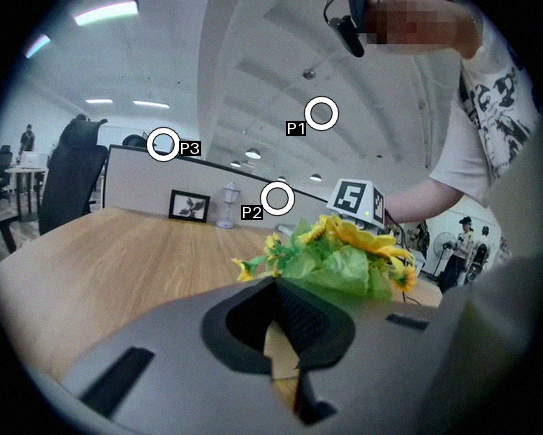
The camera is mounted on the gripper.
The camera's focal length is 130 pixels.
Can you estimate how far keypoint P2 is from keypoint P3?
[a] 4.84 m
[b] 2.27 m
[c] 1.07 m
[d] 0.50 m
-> a
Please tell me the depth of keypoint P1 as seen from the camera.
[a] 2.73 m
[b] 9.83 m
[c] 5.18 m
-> a
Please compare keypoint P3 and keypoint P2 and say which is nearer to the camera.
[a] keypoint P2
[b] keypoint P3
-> a
